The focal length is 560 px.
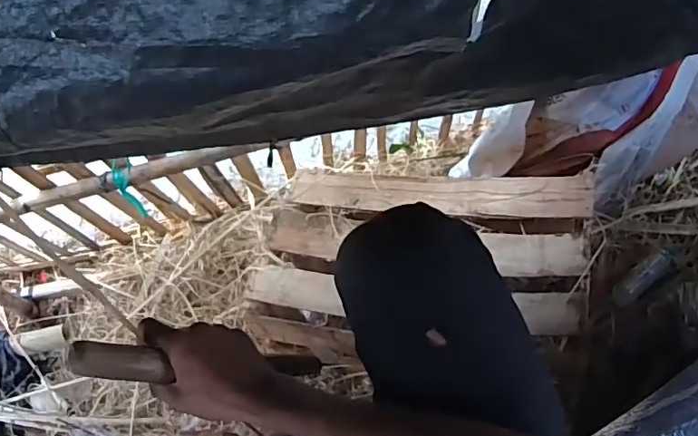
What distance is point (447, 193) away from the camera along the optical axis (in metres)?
1.066

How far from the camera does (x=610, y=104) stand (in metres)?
0.981

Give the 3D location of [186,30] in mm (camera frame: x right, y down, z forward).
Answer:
(-152, -171, 481)

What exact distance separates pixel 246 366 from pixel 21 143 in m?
0.429

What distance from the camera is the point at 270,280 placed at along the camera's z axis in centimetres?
101.3

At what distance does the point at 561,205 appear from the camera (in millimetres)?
988

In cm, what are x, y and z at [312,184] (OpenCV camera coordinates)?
(-7.4, -6.8, 111.6)

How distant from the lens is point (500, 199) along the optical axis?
102.0 centimetres

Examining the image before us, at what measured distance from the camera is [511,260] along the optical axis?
3.107 feet

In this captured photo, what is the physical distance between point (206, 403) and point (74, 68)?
1.183ft

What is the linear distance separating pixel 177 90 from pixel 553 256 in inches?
27.50

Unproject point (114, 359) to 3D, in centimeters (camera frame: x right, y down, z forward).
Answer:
(-18.8, 12.4, 42.1)

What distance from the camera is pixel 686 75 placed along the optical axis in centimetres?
93.1

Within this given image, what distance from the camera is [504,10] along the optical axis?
1.556 feet

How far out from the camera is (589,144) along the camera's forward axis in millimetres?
1070

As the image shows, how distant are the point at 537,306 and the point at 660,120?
48.0cm
